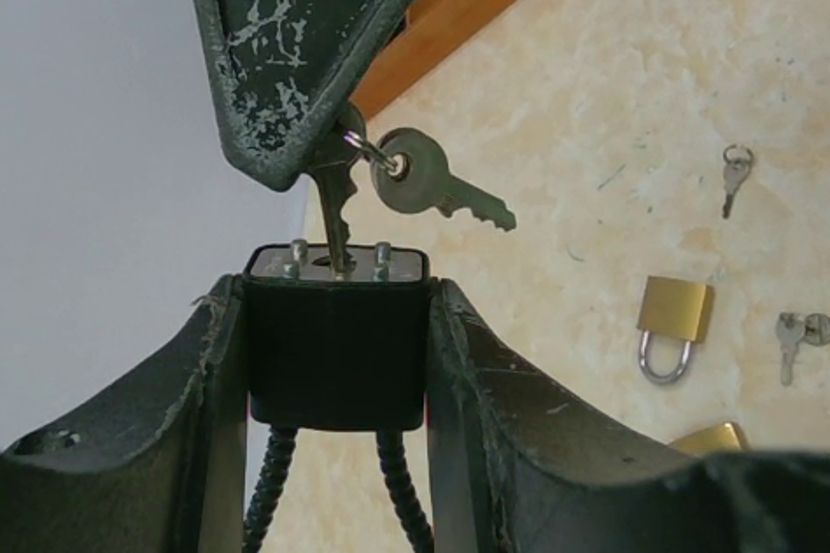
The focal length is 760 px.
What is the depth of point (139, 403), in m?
0.09
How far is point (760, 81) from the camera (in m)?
0.42
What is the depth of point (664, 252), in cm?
43.6
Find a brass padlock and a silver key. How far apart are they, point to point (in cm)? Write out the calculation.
Brass padlock: pixel (676, 298), depth ≈ 40.7 cm
Silver key: pixel (337, 156), depth ≈ 12.9 cm
Offset in the image plane ≈ 19.2 cm
Depth offset = 40.7 - 12.9 = 27.8 cm
Distance = √(offset in the image plane² + depth offset²) = √(19.2² + 27.8²) = 33.8 cm
